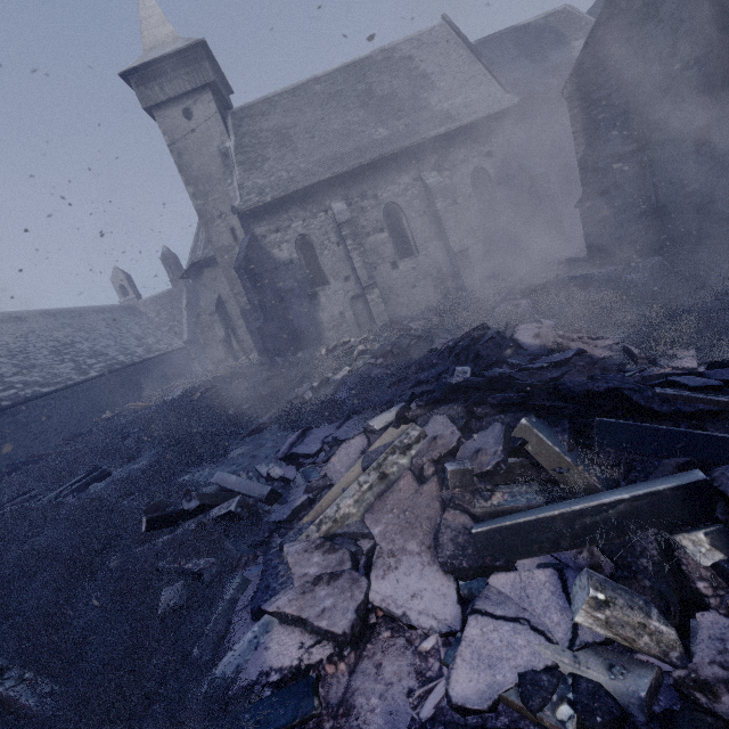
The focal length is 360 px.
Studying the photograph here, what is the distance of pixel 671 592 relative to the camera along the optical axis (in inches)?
71.4

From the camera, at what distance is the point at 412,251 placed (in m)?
17.6

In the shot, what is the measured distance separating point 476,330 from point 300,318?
12.4 meters

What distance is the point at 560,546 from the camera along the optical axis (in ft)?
7.50

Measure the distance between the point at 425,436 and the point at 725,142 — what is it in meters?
8.94

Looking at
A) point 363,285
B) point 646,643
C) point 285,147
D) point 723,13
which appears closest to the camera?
point 646,643

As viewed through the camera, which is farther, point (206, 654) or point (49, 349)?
point (49, 349)

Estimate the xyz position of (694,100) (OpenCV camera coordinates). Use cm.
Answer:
(673, -538, 744)

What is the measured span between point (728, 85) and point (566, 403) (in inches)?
343

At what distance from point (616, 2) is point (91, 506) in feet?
48.6

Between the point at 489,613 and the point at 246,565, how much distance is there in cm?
234

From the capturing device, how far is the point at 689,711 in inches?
58.3

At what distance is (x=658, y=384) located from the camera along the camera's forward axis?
3.08m

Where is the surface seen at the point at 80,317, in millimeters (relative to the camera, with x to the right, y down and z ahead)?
(-23159, -3852, 29703)

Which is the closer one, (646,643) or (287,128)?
(646,643)

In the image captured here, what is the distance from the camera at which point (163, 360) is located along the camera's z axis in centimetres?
2933

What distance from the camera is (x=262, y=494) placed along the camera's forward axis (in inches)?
174

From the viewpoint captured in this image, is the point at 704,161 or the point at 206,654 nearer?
the point at 206,654

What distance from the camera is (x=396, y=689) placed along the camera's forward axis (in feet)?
6.84

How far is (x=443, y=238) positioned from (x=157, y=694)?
1720 centimetres

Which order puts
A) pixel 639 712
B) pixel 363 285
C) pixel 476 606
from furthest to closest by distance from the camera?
1. pixel 363 285
2. pixel 476 606
3. pixel 639 712

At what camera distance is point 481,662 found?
1950 mm

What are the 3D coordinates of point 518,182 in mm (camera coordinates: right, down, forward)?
(7126, -8388, 16828)
